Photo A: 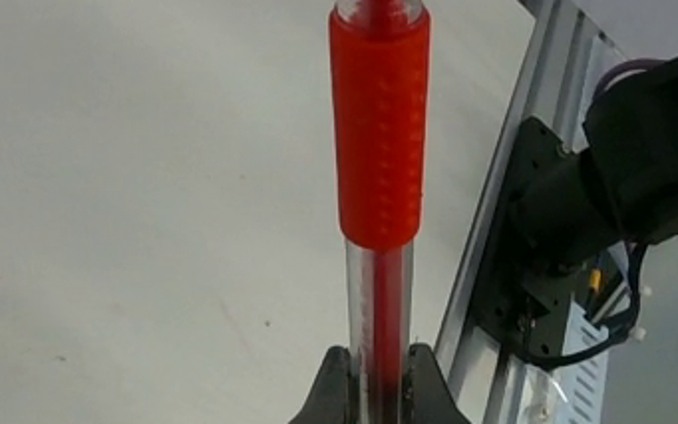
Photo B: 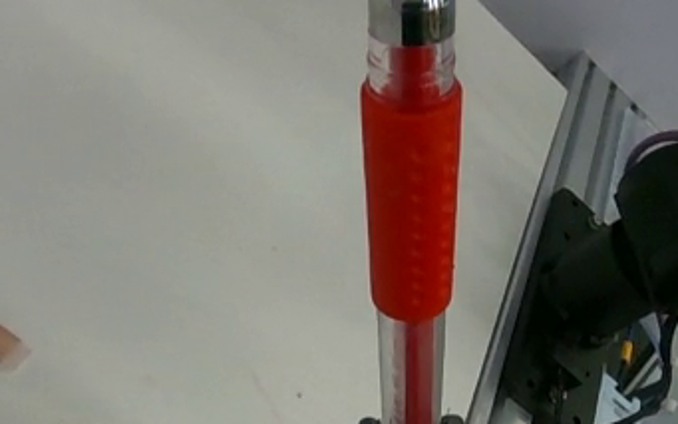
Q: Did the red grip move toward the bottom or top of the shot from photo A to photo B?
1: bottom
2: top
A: 1
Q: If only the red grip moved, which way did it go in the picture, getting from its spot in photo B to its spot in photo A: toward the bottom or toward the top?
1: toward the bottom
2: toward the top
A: 2
